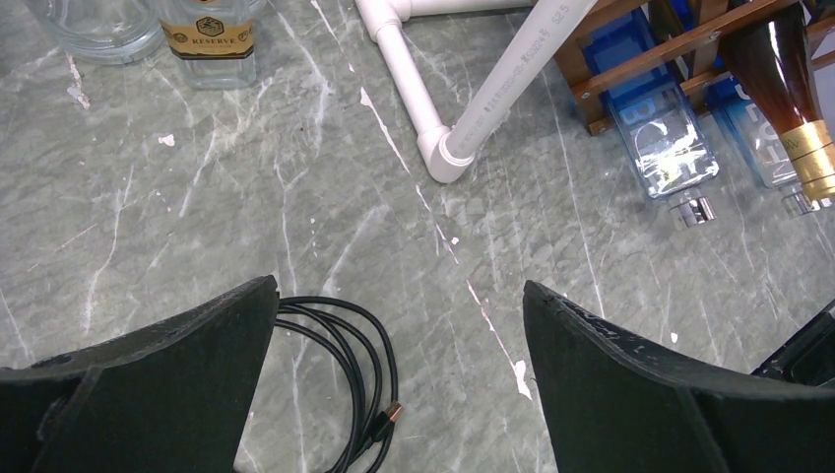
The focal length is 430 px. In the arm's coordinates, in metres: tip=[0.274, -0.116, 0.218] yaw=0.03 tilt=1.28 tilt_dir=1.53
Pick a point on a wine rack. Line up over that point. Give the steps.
Wine rack: at (691, 44)
Spot straight below the gripper: (343, 353)
Error right in the image ≈ 0.250 m
Error up in the image ≈ 0.241 m
Image right, in the arm's axes = (cos(yaw), sin(yaw)) = (cos(0.03), sin(0.03)) = (1.000, 0.030)
Image up, in the arm's axes = (-sin(yaw), cos(yaw)) = (-0.030, 1.000)
Move = error right · image right + error up · image up = 0.250 · (1.000, 0.030) + 0.241 · (-0.030, 1.000) = (0.243, 0.248) m
Goal = tip + move = (0.274, -0.116) + (0.243, 0.248) = (0.517, 0.132) m
Distance to move = √(0.243² + 0.248²) = 0.347 m
Lined up before the move (within 0.02 m)? 0.347 ≥ 0.02, so no
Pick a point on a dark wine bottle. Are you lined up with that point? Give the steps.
Dark wine bottle: at (763, 53)
Spot straight below the gripper: (343, 353)
Error right in the image ≈ 0.314 m
Error up in the image ≈ 0.240 m
Image right, in the arm's axes = (cos(yaw), sin(yaw)) = (cos(0.03), sin(0.03)) = (1.000, 0.030)
Image up, in the arm's axes = (-sin(yaw), cos(yaw)) = (-0.030, 1.000)
Move = error right · image right + error up · image up = 0.314 · (1.000, 0.030) + 0.240 · (-0.030, 1.000) = (0.307, 0.249) m
Goal = tip + move = (0.274, -0.116) + (0.307, 0.249) = (0.581, 0.133) m
Distance to move = √(0.307² + 0.249²) = 0.395 m
Lined up (within 0.02 m)? 0.395 ≥ 0.02, so no
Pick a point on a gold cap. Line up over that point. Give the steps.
Gold cap: at (807, 142)
Spot straight below the gripper: (343, 353)
Error right in the image ≈ 0.354 m
Error up in the image ≈ 0.169 m
Image right, in the arm's axes = (cos(yaw), sin(yaw)) = (cos(0.03), sin(0.03)) = (1.000, 0.030)
Image up, in the arm's axes = (-sin(yaw), cos(yaw)) = (-0.030, 1.000)
Move = error right · image right + error up · image up = 0.354 · (1.000, 0.030) + 0.169 · (-0.030, 1.000) = (0.349, 0.180) m
Goal = tip + move = (0.274, -0.116) + (0.349, 0.180) = (0.623, 0.064) m
Distance to move = √(0.349² + 0.180²) = 0.393 m
Lined up before the move (within 0.02 m)? 0.393 ≥ 0.02, so no
